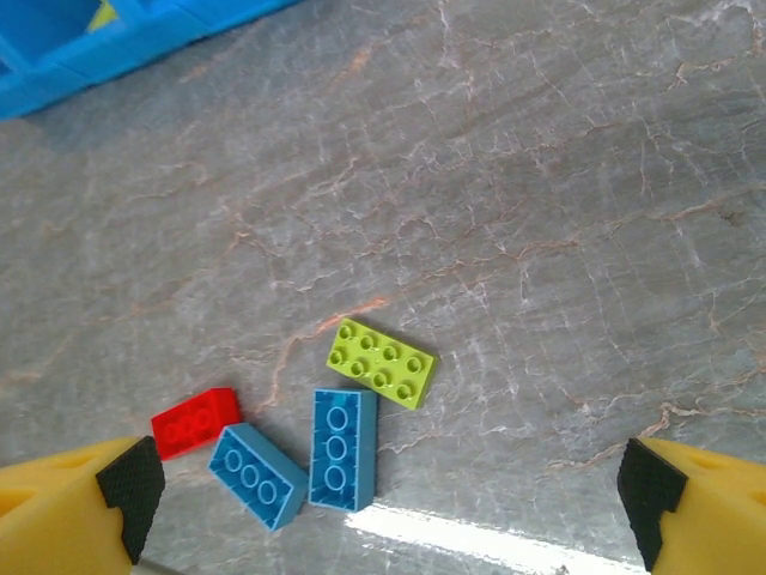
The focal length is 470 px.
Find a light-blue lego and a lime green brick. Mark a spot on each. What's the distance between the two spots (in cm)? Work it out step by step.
Light-blue lego: at (344, 443), depth: about 25.8 cm
Lime green brick: at (391, 368), depth: about 26.5 cm
Gap across the image: about 4.8 cm
Depth gap = 26.5 - 25.8 = 0.7 cm
Total distance = sqrt(gap across the image^2 + depth gap^2) = sqrt(4.8^2 + 0.7^2) = 4.9 cm
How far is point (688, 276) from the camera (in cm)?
21.3
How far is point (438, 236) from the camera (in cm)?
27.3
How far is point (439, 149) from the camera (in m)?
0.281
